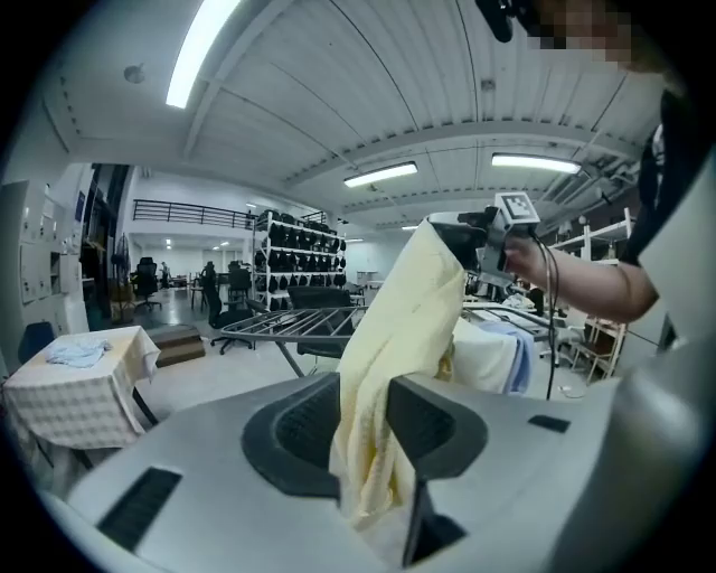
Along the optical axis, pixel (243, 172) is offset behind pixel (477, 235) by 201 centimeters.
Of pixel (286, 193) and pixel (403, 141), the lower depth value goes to pixel (403, 141).
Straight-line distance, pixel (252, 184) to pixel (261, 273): 170 centimeters.
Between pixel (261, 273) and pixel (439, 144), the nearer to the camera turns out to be pixel (439, 144).
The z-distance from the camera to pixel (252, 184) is 250 centimeters.
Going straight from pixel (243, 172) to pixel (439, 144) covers 320 centimeters.
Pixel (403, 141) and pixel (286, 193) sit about 250 centimeters from each other.
